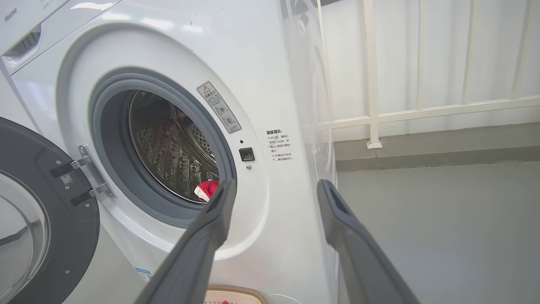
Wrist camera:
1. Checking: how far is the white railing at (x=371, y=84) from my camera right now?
37.6 inches.
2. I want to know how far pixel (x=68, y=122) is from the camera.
16.9 inches.
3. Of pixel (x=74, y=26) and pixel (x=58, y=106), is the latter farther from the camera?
Yes.
